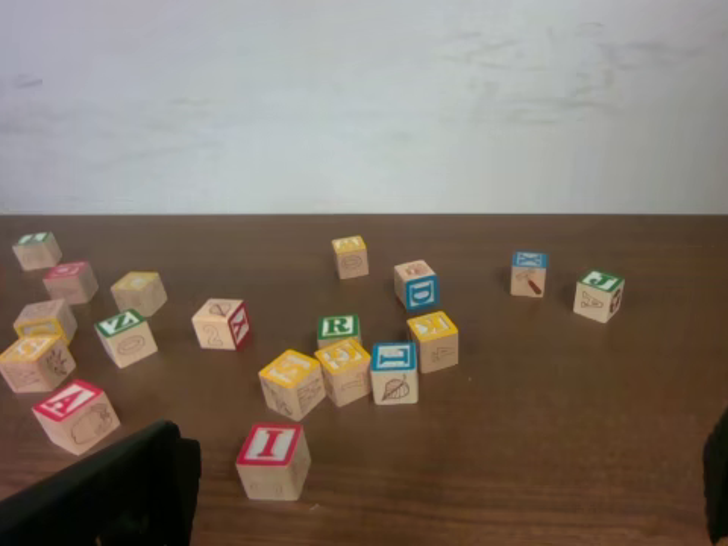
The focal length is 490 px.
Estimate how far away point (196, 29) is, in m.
0.55
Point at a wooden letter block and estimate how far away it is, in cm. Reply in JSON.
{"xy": [34, 364], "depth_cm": 35.3}
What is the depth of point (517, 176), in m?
0.60
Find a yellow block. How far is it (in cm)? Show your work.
Position in the image: (433, 326)
Edge pixels: (413, 331), (450, 321)
Span in pixels = √((450 - 413)² + (331 - 321)²) = 38 px
Physical span ≈ 2.9 cm
Depth = focal length × physical span / span in pixels = 490 × 2.9 / 38 = 37.4 cm
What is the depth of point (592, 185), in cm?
59.7
